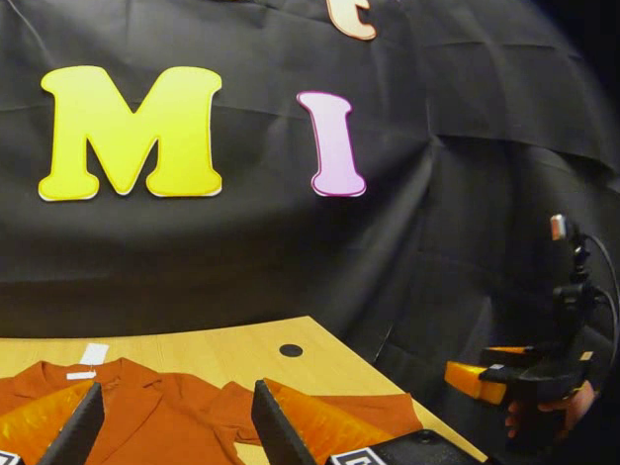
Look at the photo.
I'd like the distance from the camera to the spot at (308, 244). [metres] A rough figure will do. The camera is 0.73 metres from the spot at (308, 244).
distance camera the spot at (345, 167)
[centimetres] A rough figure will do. Around 73 centimetres.
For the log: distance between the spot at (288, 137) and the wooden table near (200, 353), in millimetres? They're about 537 millimetres apart.
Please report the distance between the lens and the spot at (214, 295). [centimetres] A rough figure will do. Estimated at 63 centimetres.
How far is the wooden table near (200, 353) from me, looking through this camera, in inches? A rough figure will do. Its depth is about 22 inches.
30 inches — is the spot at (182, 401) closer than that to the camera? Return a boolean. True
